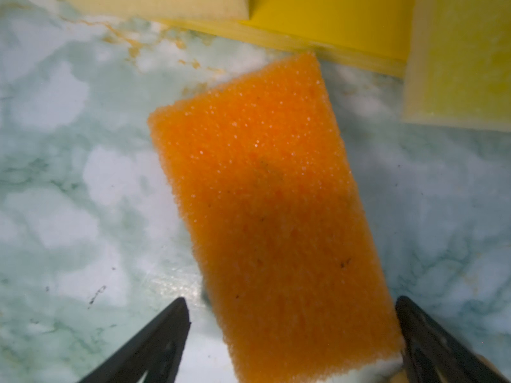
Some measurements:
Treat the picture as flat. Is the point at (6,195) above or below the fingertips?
Above
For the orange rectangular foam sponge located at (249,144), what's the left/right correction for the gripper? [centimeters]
Left by 1.4 cm
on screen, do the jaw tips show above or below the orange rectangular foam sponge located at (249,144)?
Below
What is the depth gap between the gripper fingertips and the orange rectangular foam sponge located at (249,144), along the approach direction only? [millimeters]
18 mm
